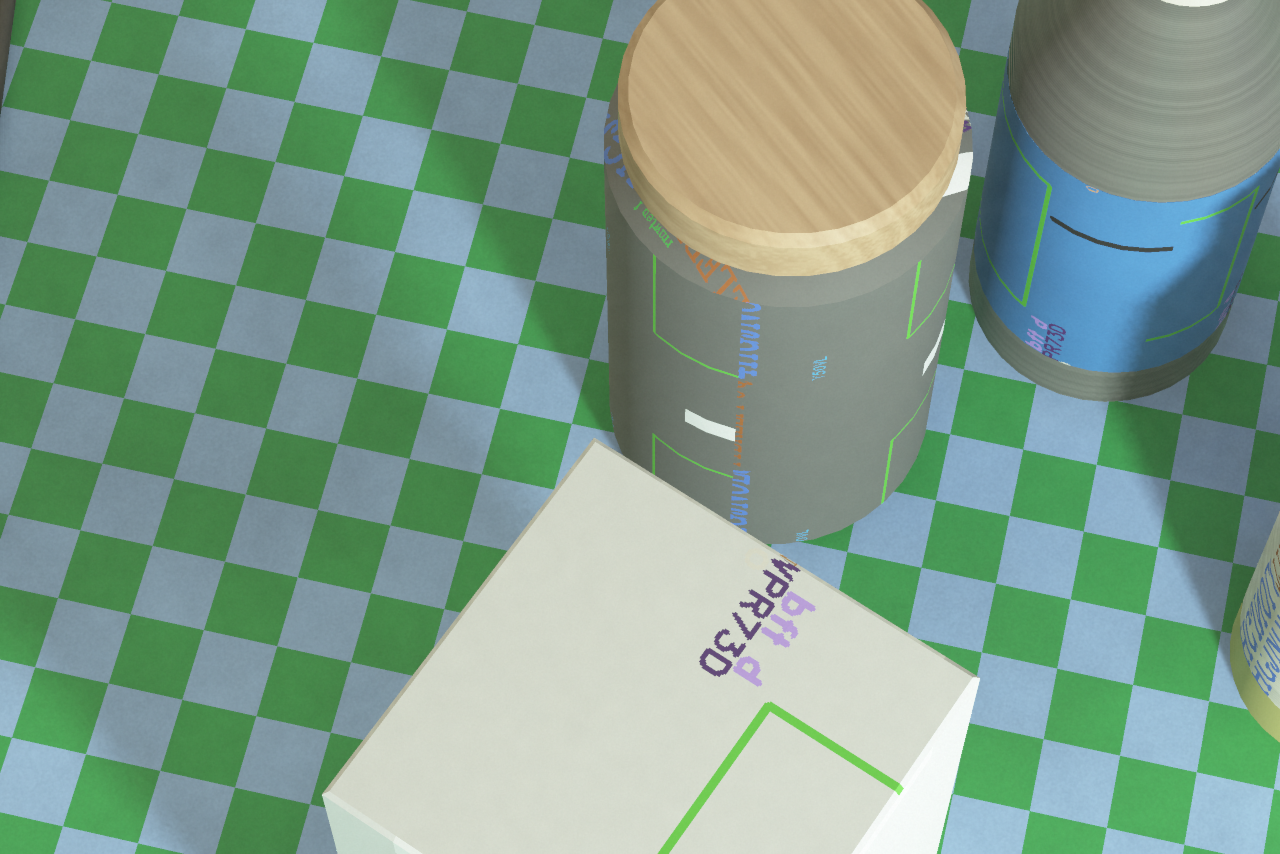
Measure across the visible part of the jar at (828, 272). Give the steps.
Physical size ≈ 6.8 cm
Opposite edges: (607, 272), (952, 272)
Size in the image = 952 − 607 = 345 px
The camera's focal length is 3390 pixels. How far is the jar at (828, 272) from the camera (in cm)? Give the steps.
Depth = focal length × physical size / size in the image = 3390 × 6.8 / 345 = 66.8 cm
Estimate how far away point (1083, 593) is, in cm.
73.7
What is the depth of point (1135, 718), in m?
0.725
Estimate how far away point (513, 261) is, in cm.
77.2
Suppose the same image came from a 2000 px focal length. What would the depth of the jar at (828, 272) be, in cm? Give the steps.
Depth = focal length × physical size / size in the image = 2000 × 6.8 / 345 = 39.4 cm
